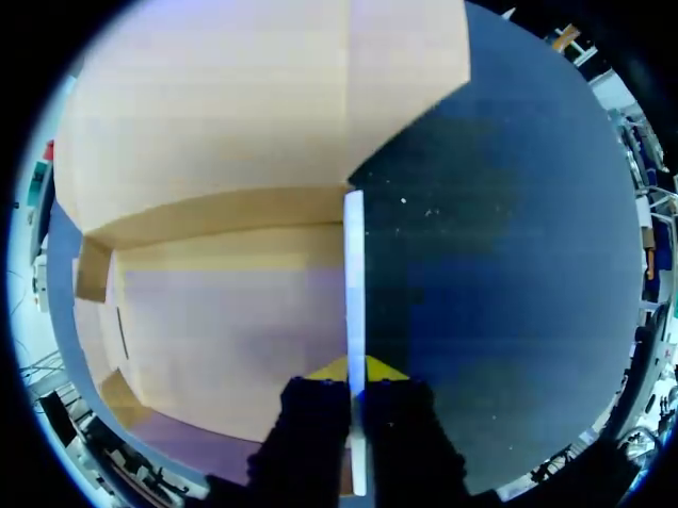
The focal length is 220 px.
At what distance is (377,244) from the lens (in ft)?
0.354

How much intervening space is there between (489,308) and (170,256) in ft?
0.628

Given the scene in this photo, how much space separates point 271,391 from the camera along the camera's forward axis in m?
0.104

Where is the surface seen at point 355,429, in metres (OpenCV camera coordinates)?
(0.006, 0.072, 0.071)

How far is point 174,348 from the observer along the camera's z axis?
0.351ft

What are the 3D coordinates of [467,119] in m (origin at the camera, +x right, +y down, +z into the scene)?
(0.081, -0.091, 0.109)

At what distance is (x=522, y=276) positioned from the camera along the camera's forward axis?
0.338ft

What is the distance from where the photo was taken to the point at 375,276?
0.353 ft

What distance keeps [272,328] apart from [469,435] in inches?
6.12

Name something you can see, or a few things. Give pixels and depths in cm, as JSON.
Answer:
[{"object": "side wall", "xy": [354, 276], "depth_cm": 7.2}]

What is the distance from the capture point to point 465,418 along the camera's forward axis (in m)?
0.100

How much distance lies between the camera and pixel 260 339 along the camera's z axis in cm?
10.4

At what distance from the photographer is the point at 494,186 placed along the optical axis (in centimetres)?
10.7

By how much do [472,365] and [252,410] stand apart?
136 mm

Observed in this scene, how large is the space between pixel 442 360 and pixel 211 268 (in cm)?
13.6
